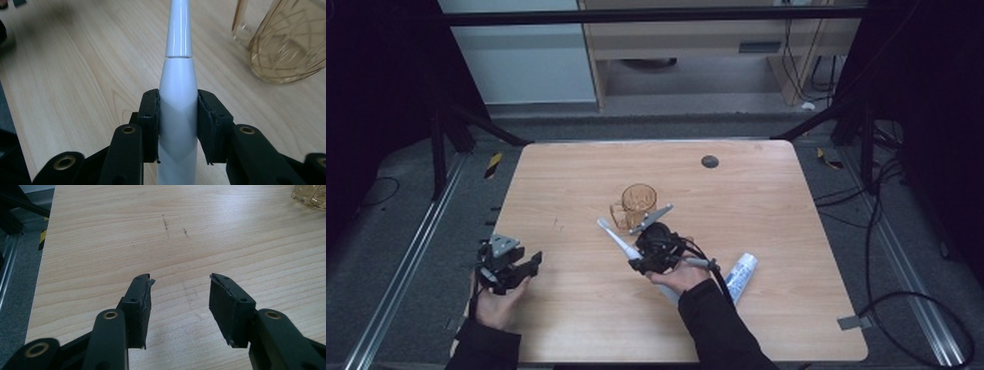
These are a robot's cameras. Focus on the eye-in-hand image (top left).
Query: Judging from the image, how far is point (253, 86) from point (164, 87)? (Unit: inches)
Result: approx. 6 inches
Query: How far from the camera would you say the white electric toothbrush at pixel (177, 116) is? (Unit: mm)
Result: approx. 89 millimetres
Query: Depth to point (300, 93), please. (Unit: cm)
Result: approx. 18 centimetres
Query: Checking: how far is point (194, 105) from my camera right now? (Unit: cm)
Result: approx. 9 centimetres
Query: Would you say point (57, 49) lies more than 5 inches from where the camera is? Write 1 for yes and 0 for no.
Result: 1
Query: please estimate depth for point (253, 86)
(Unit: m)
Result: approx. 0.19 metres
